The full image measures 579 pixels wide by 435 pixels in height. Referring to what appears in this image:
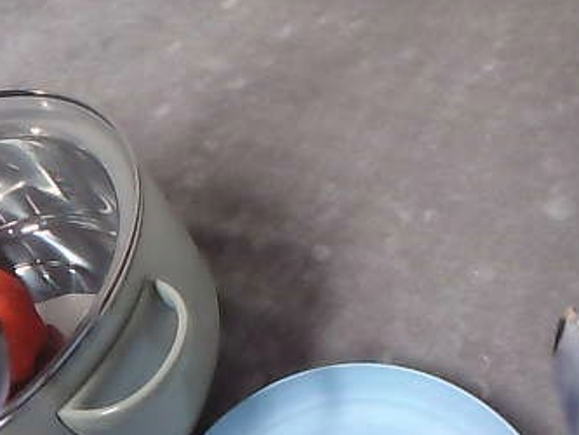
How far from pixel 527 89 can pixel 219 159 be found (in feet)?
0.732

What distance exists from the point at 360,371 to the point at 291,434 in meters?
0.050

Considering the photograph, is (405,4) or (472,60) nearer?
(472,60)

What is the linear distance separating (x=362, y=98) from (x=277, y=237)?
135 millimetres

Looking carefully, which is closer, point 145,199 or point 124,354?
point 124,354

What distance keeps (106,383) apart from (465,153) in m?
0.287

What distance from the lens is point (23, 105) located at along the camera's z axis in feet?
1.437

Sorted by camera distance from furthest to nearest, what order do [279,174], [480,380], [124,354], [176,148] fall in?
[176,148] > [279,174] > [480,380] > [124,354]

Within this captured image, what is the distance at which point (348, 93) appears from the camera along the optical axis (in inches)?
22.99

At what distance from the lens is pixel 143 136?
61.4 centimetres

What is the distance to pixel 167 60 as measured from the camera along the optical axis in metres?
0.668

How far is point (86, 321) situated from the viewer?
0.339 m

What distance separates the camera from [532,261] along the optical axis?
0.456 meters

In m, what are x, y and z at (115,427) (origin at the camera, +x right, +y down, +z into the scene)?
(-0.077, 0.093, 0.353)

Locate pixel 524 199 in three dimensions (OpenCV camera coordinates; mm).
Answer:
(145, -11, 484)

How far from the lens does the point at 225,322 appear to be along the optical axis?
48.4 centimetres

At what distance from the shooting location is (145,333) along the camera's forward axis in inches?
14.08

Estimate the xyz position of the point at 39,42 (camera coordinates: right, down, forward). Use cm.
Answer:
(-23.8, -16.7, 74.0)

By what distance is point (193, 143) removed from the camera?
593mm

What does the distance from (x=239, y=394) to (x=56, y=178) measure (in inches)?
6.49

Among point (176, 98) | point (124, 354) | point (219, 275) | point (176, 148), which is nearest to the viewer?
point (124, 354)

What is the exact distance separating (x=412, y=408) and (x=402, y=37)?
31.4 cm

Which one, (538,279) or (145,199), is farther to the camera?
(538,279)
